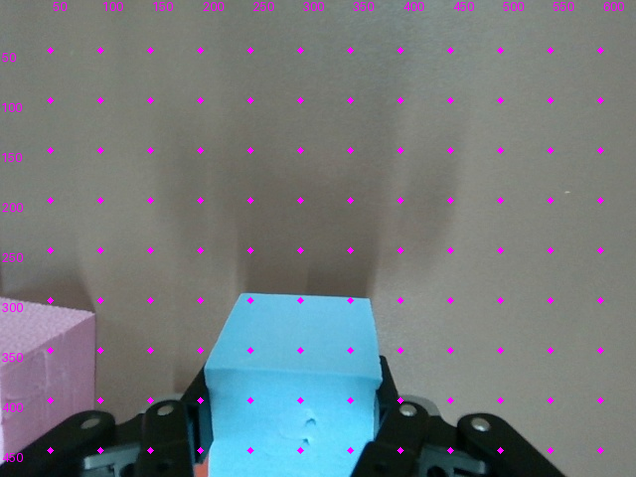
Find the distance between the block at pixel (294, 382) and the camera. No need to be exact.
5 in
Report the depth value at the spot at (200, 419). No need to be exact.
5 in
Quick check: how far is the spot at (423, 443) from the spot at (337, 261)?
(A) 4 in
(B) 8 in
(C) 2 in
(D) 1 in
(A) 4 in
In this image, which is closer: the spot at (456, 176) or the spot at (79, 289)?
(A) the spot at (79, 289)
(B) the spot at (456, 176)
(B) the spot at (456, 176)
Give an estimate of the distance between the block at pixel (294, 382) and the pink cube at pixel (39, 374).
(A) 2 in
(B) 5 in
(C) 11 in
(B) 5 in
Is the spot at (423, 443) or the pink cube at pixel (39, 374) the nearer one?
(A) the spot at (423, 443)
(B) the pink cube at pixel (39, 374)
(A) the spot at (423, 443)
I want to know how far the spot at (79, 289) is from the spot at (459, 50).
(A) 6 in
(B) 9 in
(B) 9 in
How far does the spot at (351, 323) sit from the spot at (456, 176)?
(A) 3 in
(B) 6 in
(A) 3 in
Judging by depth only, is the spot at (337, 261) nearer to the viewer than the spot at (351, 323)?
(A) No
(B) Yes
(A) No
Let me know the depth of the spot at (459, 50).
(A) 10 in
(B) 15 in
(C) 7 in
(C) 7 in
